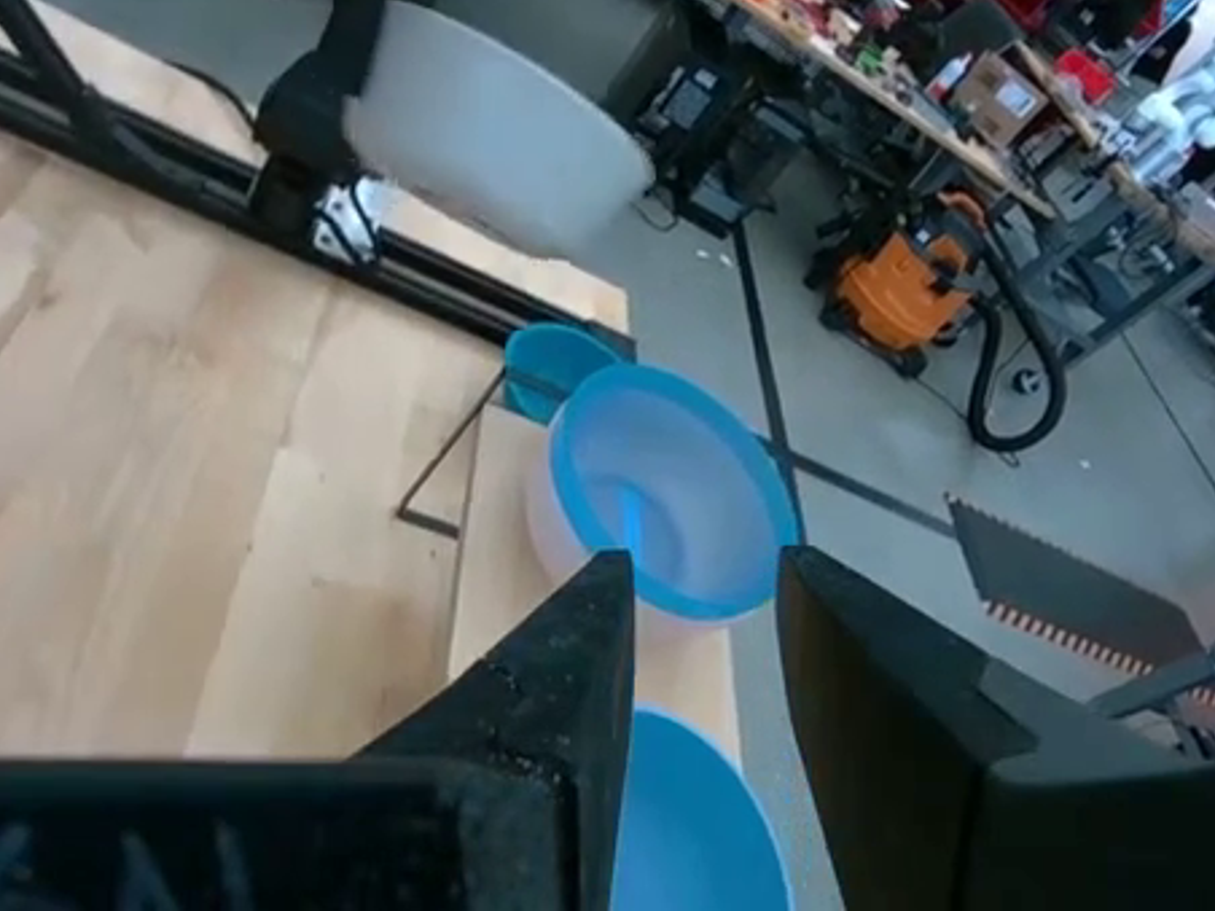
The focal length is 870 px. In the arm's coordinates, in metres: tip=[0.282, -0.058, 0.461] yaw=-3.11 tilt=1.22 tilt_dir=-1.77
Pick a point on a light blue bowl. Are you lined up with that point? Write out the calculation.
Light blue bowl: pixel (700, 861)
Spot straight below the gripper: below the image
Offset right in the image: about 0.207 m
Offset up in the image: about 0.086 m
Image right, in the arm's axes = (cos(yaw), sin(yaw)) = (cos(-3.11), sin(-3.11)) = (-1.000, -0.032)
Image up, in the arm's axes = (-sin(yaw), cos(yaw)) = (0.032, -1.000)
Move = offset right * image right + offset up * image up = 0.207 * (-1.000, -0.032) + 0.086 * (0.032, -1.000) = (-0.204, -0.093) m
Goal = tip + move = (0.282, -0.058) + (-0.204, -0.093) = (0.078, -0.151) m
Distance to move = sqrt((-0.204)^2 + (-0.093)^2) = 0.224 m
Lined up (within 0.02 m)? 0.224 >= 0.02, so no
